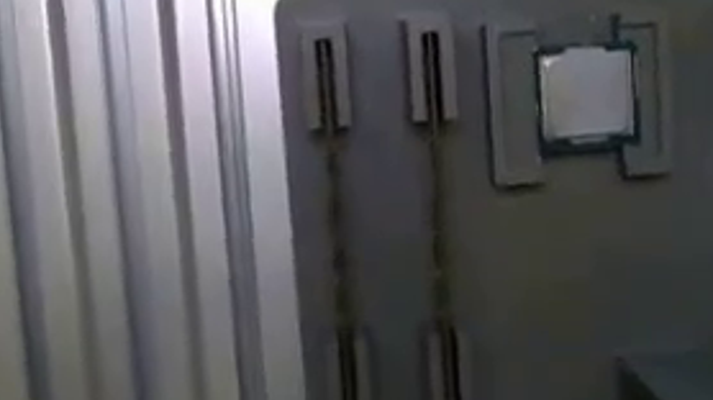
(1) The spot occupied by the flat grey plastic holder at x=601, y=285 is where the ram at x=337, y=219 needs to end up; what move in the camera's left/right, up/down and forward/back directions gets it there?
Solution: 4 in to the right / 1 in down / 0 in forward.
(2) Assess: is the square silver processor chip at x=588, y=91 too wide for a finger spread of 2.5 in?
Solution: No.
(3) In comparison with the ram at x=337, y=219, is the square silver processor chip at x=588, y=91 positioned left or right in the photo?
Solution: Right.
(4) Image-space vertical direction needed to move the ram at x=337, y=219 onto the square silver processor chip at x=588, y=91: up or down?
Solution: Up.
